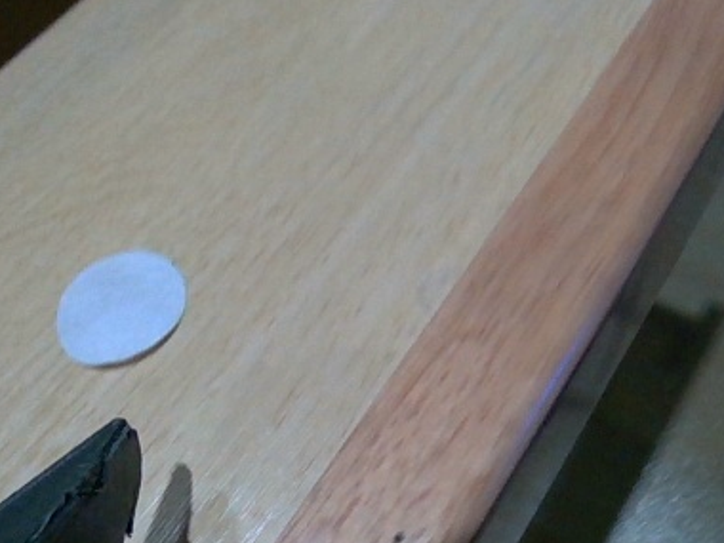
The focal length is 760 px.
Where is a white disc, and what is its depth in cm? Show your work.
Location: (124, 307)
Edges: (58, 338), (183, 276)
Size in pixels = sqrt((183 - 58)**2 + (338 - 276)**2) = 140 px
Real size ~ 2.5 cm
Depth = focal length * real size / size in pixels = 760 * 2.5 / 140 = 13.6 cm
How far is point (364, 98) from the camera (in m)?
0.163
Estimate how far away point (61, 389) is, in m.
0.135
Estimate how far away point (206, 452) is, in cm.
12.4
